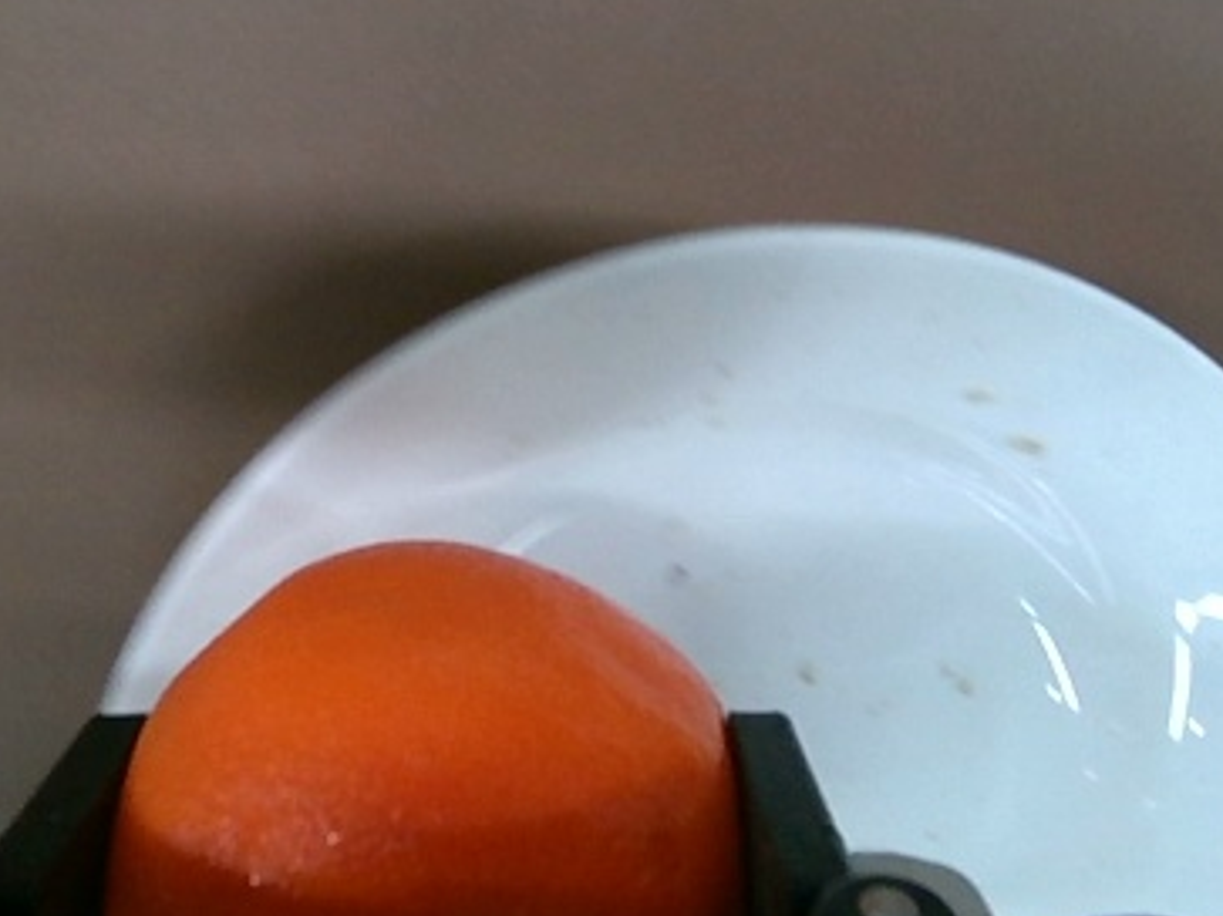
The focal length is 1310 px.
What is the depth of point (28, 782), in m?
0.238
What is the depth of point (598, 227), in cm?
22.6
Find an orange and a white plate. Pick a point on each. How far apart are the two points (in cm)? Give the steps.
Orange: at (429, 830), depth ≈ 11.7 cm
White plate: at (938, 503), depth ≈ 24.0 cm
Offset in the image plane ≈ 8.6 cm
Depth offset = 24.0 - 11.7 = 12.3 cm
Total distance = √(offset in the image plane² + depth offset²) = √(8.6² + 12.3²) = 15.0 cm
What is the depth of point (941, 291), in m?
0.214
